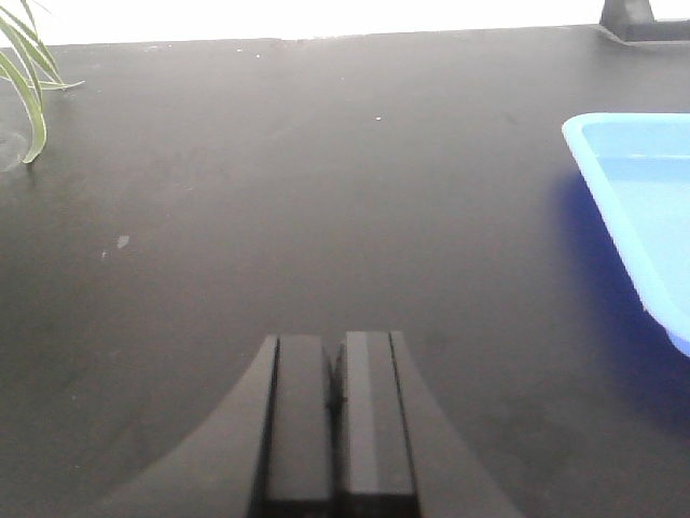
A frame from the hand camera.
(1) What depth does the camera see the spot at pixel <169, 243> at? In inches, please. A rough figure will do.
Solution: Around 15 in.
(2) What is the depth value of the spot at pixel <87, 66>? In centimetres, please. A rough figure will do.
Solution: Close to 70 cm.
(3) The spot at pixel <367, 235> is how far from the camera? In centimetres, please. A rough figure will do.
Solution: About 37 cm.
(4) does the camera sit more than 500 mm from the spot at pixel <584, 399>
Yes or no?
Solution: no
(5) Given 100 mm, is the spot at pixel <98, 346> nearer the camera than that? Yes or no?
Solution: no
